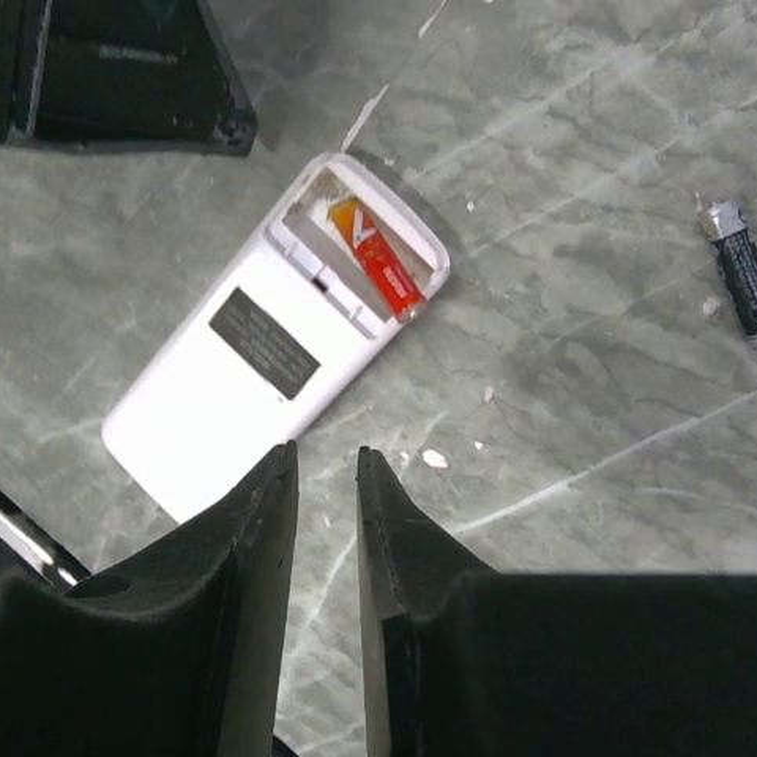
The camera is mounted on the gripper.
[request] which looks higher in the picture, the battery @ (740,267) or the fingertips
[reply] the battery @ (740,267)
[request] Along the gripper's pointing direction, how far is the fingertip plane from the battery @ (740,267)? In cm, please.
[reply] 5.9
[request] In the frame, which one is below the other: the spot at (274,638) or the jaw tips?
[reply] the spot at (274,638)
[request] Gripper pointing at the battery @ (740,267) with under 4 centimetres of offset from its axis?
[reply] no
